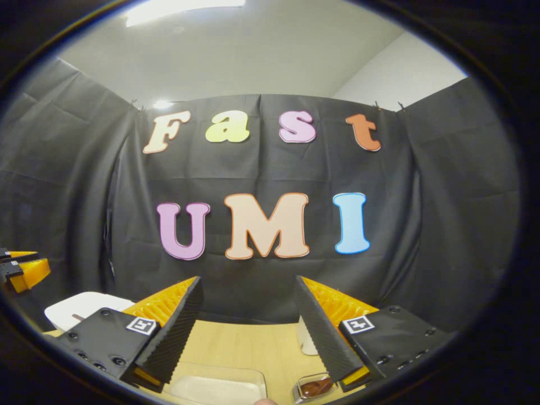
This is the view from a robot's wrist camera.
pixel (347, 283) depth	68.7 centimetres
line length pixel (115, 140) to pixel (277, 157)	87.8 centimetres
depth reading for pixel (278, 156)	88.2 centimetres
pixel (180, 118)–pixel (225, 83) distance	134.3 centimetres
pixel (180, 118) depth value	88.0 centimetres
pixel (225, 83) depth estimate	169.7 centimetres
